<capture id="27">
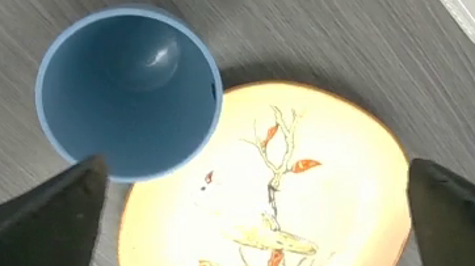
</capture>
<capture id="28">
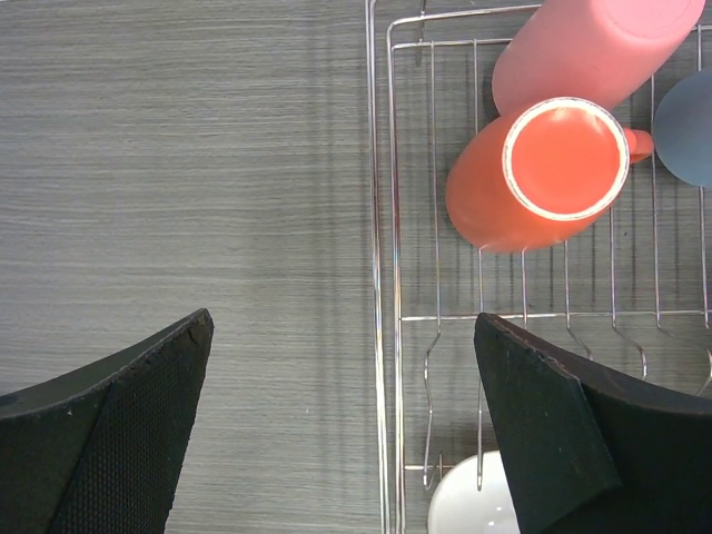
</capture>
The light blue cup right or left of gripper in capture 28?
right
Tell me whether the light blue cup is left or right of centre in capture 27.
left
